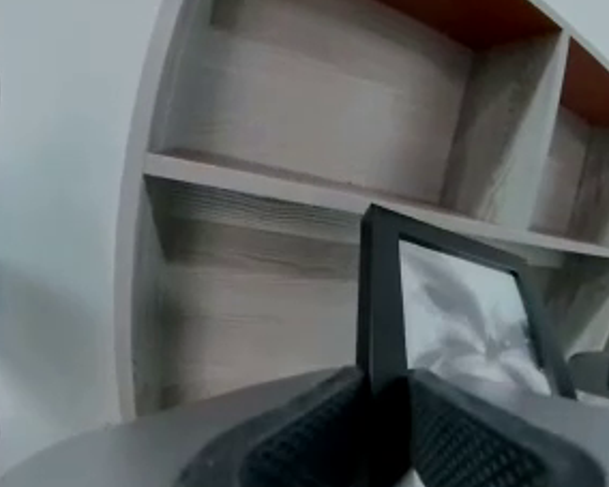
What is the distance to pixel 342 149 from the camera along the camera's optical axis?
326 millimetres

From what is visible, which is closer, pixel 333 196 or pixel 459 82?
pixel 333 196

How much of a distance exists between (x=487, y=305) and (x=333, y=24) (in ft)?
0.98

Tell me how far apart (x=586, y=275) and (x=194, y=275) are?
0.58 metres

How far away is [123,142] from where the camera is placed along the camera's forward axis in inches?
11.04

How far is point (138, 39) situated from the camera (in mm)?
255

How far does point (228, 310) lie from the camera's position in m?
0.35

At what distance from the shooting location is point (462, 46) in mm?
315

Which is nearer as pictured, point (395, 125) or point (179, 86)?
point (179, 86)

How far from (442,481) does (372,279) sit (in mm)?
78

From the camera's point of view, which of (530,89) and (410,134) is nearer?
(530,89)

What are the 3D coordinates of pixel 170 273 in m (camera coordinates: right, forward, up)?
(-0.134, 0.325, -0.031)

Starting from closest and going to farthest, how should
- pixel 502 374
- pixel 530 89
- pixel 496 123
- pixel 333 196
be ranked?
pixel 502 374 → pixel 333 196 → pixel 530 89 → pixel 496 123

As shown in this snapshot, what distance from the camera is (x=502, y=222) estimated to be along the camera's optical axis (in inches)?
10.77

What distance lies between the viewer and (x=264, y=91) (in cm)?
29.4

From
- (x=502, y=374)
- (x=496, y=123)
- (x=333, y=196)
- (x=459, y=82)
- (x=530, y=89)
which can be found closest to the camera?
(x=502, y=374)

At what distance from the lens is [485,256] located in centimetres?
14.7

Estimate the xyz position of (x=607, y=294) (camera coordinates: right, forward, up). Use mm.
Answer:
(469, 372, -97)

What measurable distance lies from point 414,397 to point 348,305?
11.03 inches

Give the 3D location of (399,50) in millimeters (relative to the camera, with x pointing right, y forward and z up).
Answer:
(97, 304, 211)

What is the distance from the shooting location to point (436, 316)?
132 millimetres

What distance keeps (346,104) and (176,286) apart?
0.830ft

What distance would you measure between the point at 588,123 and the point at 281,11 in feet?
1.72
